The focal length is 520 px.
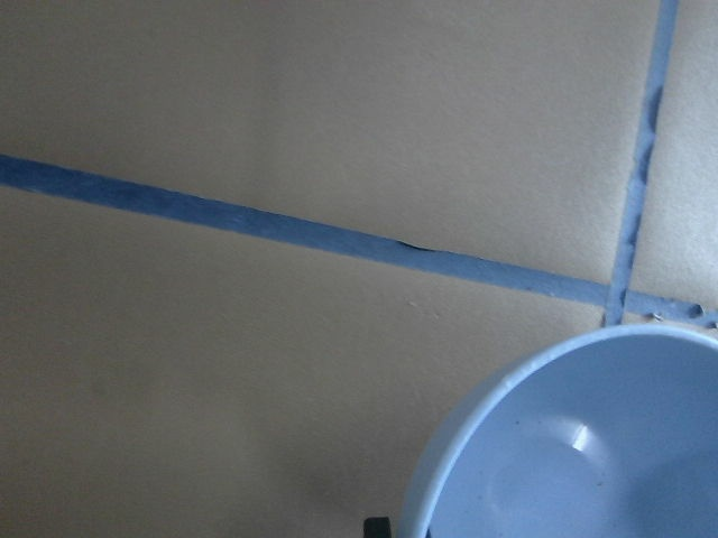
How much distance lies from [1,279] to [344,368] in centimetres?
11.8

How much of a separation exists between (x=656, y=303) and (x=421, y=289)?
0.12 m

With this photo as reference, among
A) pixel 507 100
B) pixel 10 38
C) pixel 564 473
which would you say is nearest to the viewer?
pixel 10 38

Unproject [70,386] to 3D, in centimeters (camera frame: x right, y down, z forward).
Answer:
(-9.6, 3.8, 17.2)

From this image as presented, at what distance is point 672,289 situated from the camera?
0.24 metres

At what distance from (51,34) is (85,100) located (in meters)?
0.02

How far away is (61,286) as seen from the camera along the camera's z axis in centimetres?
17.1

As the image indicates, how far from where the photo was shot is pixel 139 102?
0.18 m

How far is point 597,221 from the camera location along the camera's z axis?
22.7cm

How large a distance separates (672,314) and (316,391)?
168 mm

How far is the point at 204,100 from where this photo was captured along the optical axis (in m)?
0.18

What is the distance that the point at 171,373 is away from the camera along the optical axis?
0.18 meters

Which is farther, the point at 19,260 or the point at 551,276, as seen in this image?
the point at 551,276

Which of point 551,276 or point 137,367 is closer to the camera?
point 137,367

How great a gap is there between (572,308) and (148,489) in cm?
18.0

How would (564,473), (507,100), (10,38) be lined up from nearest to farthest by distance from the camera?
(10,38)
(564,473)
(507,100)

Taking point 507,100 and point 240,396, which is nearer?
point 240,396

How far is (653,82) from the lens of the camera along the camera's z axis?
23.3 centimetres

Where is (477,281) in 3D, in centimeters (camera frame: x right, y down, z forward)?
(4.8, 0.4, 21.2)

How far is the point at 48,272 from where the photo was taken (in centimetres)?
17.0

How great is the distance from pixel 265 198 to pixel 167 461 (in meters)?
0.10

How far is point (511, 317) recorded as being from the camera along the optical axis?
0.711 feet

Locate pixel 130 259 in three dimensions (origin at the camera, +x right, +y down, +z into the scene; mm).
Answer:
(-77, -4, 176)
